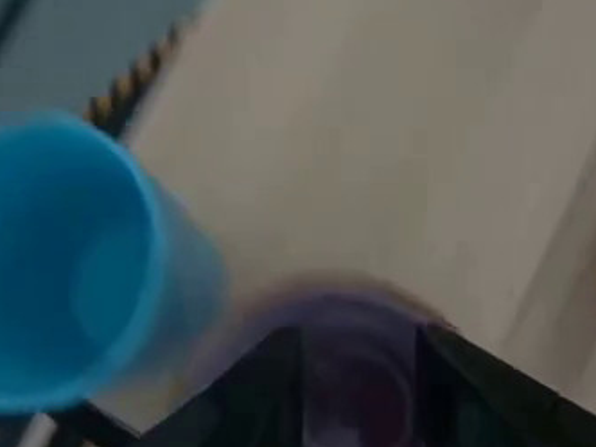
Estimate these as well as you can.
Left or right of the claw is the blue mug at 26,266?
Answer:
left
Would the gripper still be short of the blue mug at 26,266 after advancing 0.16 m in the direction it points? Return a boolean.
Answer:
false
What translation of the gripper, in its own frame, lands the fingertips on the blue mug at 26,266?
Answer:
left: 0.116 m, down: 0.021 m, forward: 0.098 m
